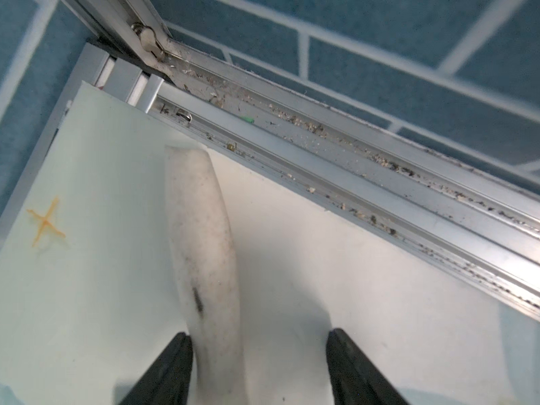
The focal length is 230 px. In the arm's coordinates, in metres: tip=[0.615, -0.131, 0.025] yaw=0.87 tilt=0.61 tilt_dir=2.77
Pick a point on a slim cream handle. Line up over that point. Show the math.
Slim cream handle: at (204, 245)
Spot straight below the gripper: (257, 329)
Gap right in the picture ≈ -0.015 m
Gap up in the picture ≈ 0.036 m
Picture right, in the arm's axes = (cos(yaw), sin(yaw)) = (cos(0.87), sin(0.87)) = (0.645, 0.764)
Picture up, in the arm's axes = (-sin(yaw), cos(yaw)) = (-0.764, 0.645)
Move = gap right * picture right + gap up * picture up = -0.015 * (0.645, 0.764) + 0.036 * (-0.764, 0.645) = (-0.037, 0.012) m
New position = tip + move = (0.615, -0.131) + (-0.037, 0.012) = (0.578, -0.119) m
Length of the move = sqrt((-0.037)^2 + 0.012^2) = 0.039 m
Lined up before moving (within 0.02 m)? 0.039 >= 0.02, so no
